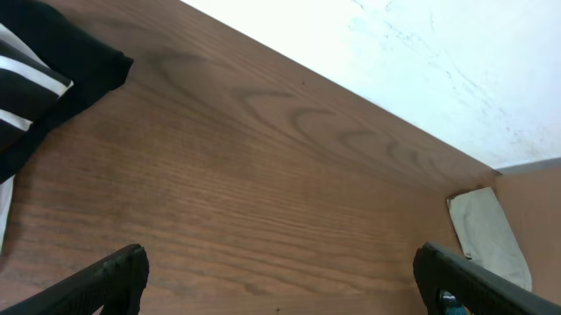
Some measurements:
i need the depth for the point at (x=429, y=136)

It's about 69.6 centimetres away.

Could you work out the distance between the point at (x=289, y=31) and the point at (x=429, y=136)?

Best guess: 46.8 centimetres.

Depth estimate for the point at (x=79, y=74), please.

Roughly 19.7 centimetres.

